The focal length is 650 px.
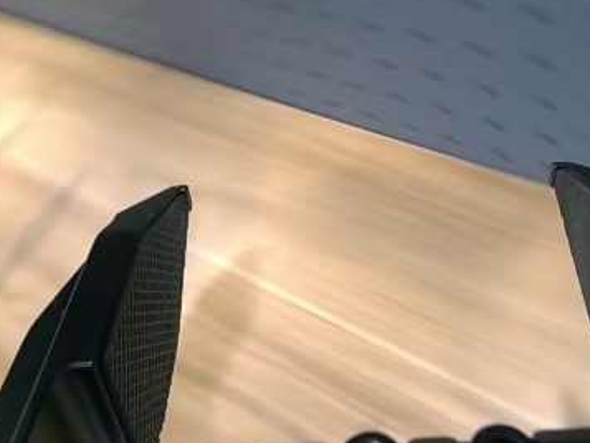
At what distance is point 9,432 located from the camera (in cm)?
7.7

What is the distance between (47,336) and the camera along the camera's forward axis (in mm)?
89

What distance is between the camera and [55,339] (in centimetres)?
8.9

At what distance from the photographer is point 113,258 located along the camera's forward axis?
0.101m
